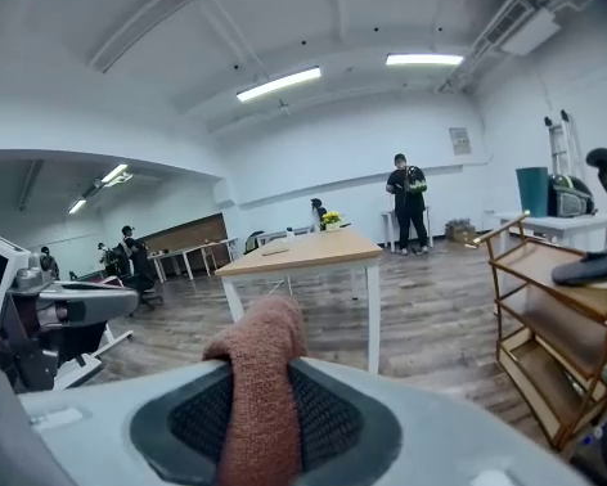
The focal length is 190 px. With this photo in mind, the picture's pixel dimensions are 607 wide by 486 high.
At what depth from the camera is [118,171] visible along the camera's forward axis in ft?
9.688

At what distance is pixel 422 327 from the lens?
1316 millimetres

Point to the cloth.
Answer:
[260,412]

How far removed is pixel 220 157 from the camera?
378.5 cm

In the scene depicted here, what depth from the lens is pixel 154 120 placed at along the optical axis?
2148mm

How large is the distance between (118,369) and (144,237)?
5083 millimetres

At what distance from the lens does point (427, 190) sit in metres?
3.767

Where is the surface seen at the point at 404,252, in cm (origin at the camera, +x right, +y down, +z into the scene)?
(177.5, 14.5, 330.6)

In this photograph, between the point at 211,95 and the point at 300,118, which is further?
the point at 300,118

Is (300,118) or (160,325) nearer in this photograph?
(160,325)

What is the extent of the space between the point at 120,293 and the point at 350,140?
428.7 centimetres

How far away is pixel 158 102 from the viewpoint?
221.1 centimetres

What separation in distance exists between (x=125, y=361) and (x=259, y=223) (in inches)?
139.05

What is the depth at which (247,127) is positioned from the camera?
382.5 centimetres

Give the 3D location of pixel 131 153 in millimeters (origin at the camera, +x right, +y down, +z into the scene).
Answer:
(-2066, -1191, 1755)

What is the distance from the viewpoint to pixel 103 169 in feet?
9.109

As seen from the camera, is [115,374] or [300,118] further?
[300,118]

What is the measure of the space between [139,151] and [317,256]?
2.696 m
